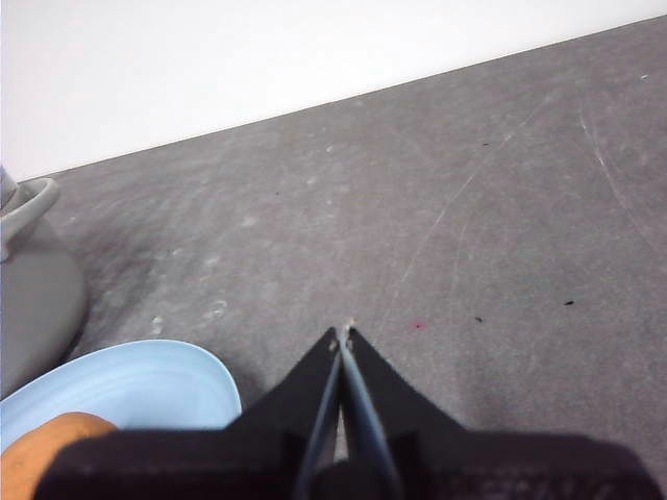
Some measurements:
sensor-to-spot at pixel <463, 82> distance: 640 mm
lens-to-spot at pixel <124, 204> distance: 604 mm
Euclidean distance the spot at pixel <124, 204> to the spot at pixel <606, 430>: 575 mm
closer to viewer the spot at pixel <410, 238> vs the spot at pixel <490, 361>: the spot at pixel <490, 361>
